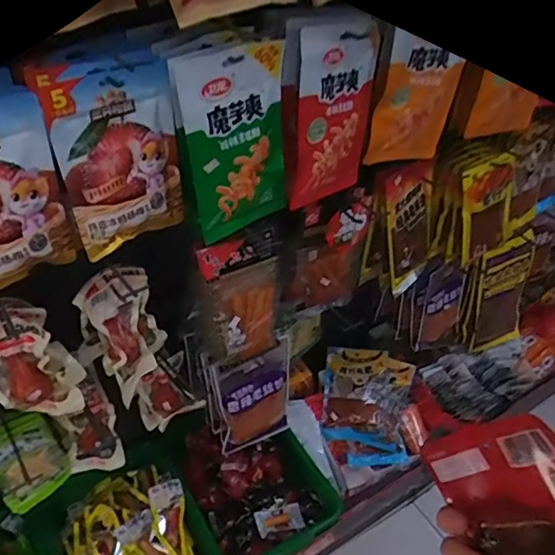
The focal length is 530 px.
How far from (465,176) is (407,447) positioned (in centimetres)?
65.8

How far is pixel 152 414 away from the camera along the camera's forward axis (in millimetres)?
1018

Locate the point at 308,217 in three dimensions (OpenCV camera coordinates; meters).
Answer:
(0.050, -0.099, 0.873)

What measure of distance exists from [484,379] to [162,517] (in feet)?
2.670

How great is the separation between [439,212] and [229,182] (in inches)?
19.11

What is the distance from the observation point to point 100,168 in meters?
0.616

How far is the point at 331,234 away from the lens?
917 millimetres

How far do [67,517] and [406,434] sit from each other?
0.800m

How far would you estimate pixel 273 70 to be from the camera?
0.669 metres

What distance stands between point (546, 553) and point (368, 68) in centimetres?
66.0

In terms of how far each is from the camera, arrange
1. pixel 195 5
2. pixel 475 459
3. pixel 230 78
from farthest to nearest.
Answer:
pixel 230 78, pixel 195 5, pixel 475 459

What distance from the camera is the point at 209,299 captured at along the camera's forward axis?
2.670 ft

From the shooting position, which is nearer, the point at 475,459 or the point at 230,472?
the point at 475,459

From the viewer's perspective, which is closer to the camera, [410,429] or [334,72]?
[334,72]

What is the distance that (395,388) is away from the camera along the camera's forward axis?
4.167 feet

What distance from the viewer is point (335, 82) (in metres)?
0.737

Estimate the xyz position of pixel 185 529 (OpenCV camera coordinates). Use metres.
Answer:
(-0.198, 0.544, 1.143)

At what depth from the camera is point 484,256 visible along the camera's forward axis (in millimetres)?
1081

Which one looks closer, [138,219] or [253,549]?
[138,219]

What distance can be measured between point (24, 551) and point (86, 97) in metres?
0.975

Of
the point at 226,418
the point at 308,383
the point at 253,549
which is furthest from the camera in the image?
the point at 308,383

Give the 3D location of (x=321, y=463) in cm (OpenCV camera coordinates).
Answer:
(10.5, 44.1, 125.7)

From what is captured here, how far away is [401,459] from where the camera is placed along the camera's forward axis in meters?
1.240
